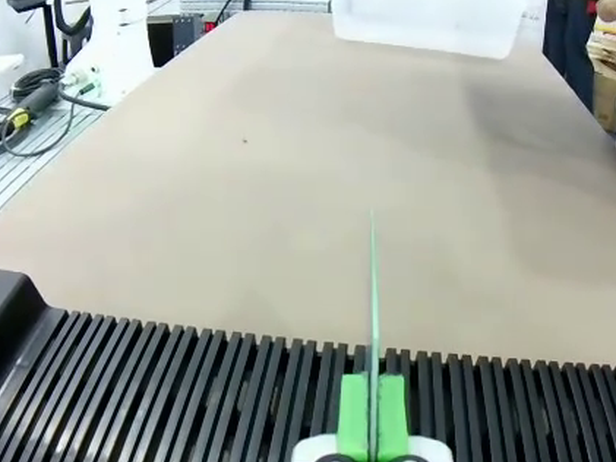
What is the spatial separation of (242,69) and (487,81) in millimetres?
341

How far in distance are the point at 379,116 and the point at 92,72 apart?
64.8cm

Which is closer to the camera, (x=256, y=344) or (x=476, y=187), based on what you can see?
(x=256, y=344)

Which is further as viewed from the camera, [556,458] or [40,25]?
[40,25]

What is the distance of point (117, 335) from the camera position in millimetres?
256

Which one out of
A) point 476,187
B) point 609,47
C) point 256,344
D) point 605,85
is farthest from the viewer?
point 609,47

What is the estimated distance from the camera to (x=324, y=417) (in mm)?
221

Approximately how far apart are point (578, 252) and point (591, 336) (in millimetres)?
94

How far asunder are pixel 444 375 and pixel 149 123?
1.399 feet

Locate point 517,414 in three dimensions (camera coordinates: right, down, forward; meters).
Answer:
(0.097, 0.085, 0.219)

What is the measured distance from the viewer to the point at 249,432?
0.21 m

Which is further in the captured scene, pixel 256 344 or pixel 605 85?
pixel 605 85

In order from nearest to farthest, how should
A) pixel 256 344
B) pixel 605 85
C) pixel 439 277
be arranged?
pixel 256 344, pixel 439 277, pixel 605 85

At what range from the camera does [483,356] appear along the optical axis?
0.891 ft

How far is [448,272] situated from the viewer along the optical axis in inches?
13.10

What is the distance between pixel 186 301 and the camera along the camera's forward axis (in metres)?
0.31

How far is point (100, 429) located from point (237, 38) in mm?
746

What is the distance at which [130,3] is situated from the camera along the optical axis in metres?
0.88

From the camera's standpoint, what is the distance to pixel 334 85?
25.05 inches

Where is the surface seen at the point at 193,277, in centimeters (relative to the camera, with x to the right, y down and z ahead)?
(-7.4, 2.9, 32.9)

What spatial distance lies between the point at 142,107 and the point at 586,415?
0.55m

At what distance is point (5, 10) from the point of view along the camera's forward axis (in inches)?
106.19

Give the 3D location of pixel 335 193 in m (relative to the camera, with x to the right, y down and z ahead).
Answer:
(0.022, -0.030, 0.416)
